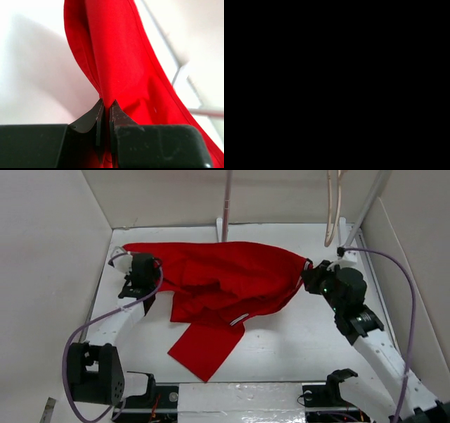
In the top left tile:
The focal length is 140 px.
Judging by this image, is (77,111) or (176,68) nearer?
(77,111)

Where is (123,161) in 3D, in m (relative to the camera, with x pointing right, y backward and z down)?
(0.002, -0.030, 0.016)

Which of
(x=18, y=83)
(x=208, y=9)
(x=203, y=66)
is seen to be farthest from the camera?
(x=203, y=66)

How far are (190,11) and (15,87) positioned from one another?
0.435 m

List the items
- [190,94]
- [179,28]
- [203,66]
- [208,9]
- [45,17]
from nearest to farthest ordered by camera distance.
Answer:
1. [45,17]
2. [208,9]
3. [179,28]
4. [203,66]
5. [190,94]

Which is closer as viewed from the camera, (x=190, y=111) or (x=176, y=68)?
(x=190, y=111)

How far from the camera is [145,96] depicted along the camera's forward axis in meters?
0.249

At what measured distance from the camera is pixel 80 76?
0.948ft

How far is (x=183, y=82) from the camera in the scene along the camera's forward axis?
513mm

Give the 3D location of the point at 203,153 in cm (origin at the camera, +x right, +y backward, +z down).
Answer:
(2.0, -3.0, 1.5)

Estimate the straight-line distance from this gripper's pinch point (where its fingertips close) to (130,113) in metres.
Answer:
0.086

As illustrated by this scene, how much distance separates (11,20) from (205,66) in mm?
534

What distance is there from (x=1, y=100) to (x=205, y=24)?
19.06 inches

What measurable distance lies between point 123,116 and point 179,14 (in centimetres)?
39.8

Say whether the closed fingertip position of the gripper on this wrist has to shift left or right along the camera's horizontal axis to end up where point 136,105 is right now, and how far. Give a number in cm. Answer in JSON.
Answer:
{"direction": "right", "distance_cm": 4.7}

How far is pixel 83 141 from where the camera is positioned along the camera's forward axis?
0.050m

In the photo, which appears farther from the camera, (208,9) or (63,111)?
(208,9)

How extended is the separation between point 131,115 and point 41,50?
0.655ft

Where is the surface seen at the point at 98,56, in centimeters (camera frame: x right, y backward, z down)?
(-1.4, -13.1, -2.8)

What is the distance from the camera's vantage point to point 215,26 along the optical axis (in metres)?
0.354

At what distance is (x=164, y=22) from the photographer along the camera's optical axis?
0.410 metres

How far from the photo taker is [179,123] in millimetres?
254

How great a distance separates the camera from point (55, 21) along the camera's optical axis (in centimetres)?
26.9

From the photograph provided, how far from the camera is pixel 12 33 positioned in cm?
22.7

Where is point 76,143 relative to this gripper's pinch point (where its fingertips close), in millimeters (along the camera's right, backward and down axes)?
(-6, 104, 3)

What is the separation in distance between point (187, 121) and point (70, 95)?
23.0 cm

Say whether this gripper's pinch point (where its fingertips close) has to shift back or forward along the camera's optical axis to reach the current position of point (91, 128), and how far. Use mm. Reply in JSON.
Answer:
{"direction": "back", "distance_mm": 80}
